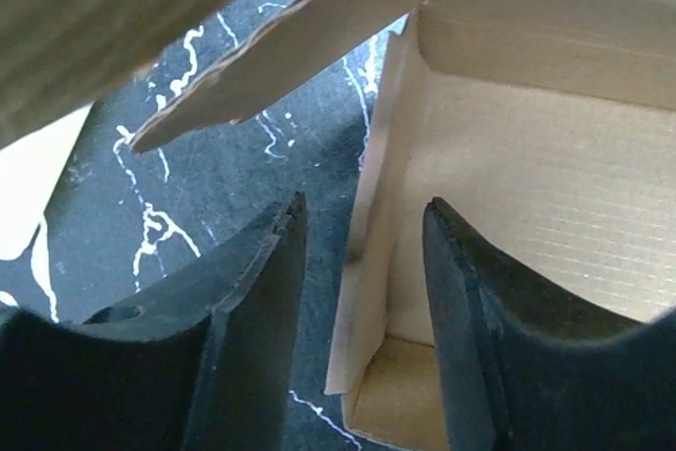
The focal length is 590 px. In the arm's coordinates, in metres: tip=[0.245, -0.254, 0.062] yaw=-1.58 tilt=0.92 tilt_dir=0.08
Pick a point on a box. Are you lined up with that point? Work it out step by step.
Box: at (665, 96)
Going straight down, the gripper lands at: (370, 203)
Error right in the picture: about 0.086 m
Error up in the picture: about 0.032 m
Picture right, in the arm's axes = (cos(yaw), sin(yaw)) = (cos(-1.58), sin(-1.58)) = (-0.009, -1.000)
Picture up, in the arm's axes = (-sin(yaw), cos(yaw)) = (1.000, -0.009)
Move = error right * picture right + error up * picture up = 0.086 * (-0.009, -1.000) + 0.032 * (1.000, -0.009) = (0.031, -0.086) m
New position = tip + move = (0.245, -0.254) + (0.031, -0.086) = (0.276, -0.340) m
Length of the move = sqrt(0.031^2 + (-0.086)^2) = 0.091 m
Lined up (within 0.02 m)? 0.091 >= 0.02, so no
